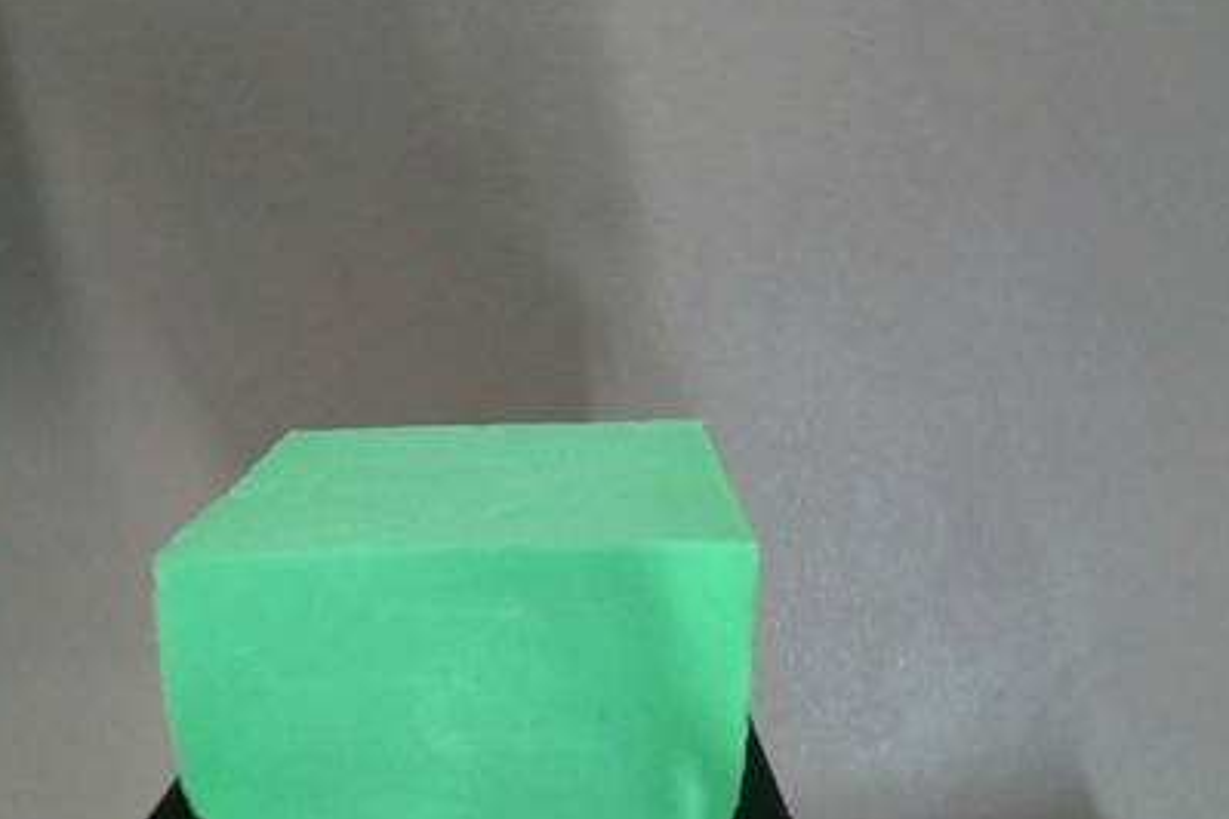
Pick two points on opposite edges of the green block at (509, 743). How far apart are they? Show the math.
Physical size ≈ 5.6 cm
Endpoints: (177, 743), (743, 743)
Size in pixels = 743 - 177 = 566 px
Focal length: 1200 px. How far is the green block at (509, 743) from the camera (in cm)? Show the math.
Depth = focal length · physical size / size in pixels = 1200 · 5.6 / 566 = 11.9 cm
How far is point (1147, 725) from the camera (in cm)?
23.5
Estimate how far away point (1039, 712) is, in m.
0.235
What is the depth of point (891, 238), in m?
0.227
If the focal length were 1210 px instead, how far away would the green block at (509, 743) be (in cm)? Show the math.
Depth = focal length · physical size / size in pixels = 1210 · 5.6 / 566 = 12.0 cm
